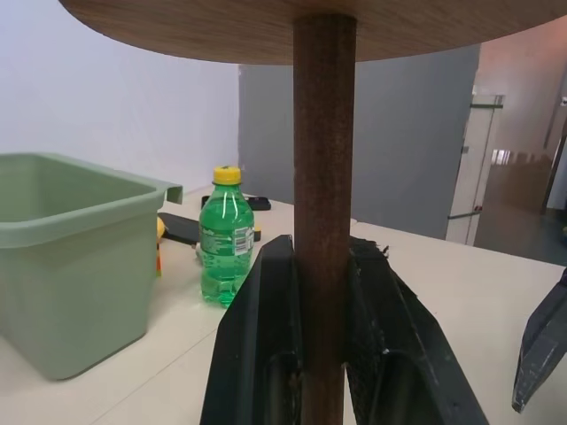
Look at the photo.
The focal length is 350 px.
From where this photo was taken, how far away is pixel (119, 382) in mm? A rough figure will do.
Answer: about 289 mm
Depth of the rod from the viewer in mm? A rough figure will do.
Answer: about 73 mm
